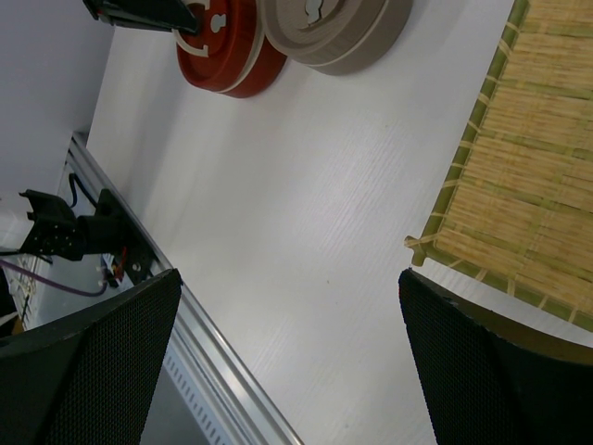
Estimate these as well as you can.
> In a straight line, how far is the red container @ (233, 60) from the fingertips? Reply in plain English.
The gap from the gripper tips to the red container @ (233, 60) is around 0.27 metres.
> Please tell me the depth of the beige container @ (334, 36) as seen from the camera. Reply in plain English.
Seen from the camera, the beige container @ (334, 36) lies at a depth of 0.27 metres.
> Please report the distance between the fingertips and the red lid @ (229, 18). Reply in plain English.
The straight-line distance between the gripper tips and the red lid @ (229, 18) is 0.29 metres.
> is it lined up with the beige container @ (334, 36) within 0.016 metres or not
(yes/no)
No.
